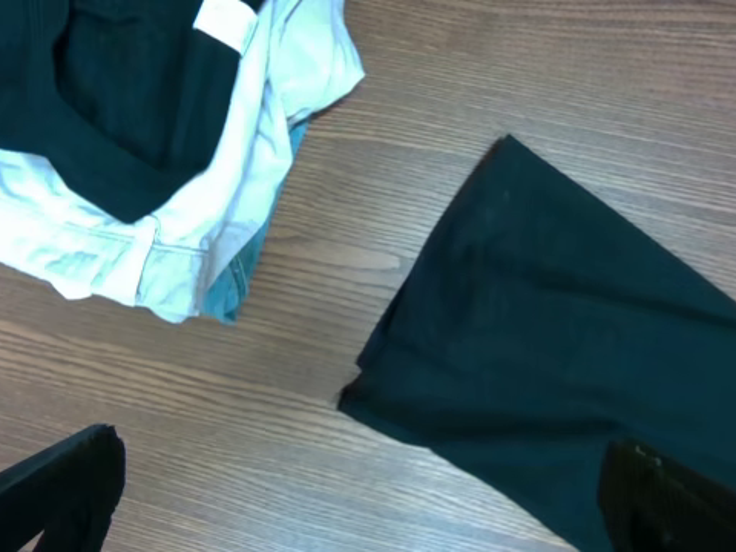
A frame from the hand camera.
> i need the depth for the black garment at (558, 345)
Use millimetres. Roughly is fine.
387 mm.
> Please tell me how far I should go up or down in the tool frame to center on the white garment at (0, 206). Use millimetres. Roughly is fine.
Down: 28 mm.
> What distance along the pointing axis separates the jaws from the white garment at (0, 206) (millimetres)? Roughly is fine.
239 mm.
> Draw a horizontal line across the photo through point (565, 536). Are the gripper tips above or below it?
Above.
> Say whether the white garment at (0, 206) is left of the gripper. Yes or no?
Yes.
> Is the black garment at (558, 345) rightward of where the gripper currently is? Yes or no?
Yes.
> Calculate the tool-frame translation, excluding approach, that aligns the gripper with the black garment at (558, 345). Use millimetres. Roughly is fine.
Right: 151 mm, then down: 146 mm.
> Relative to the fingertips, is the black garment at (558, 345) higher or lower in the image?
Higher.
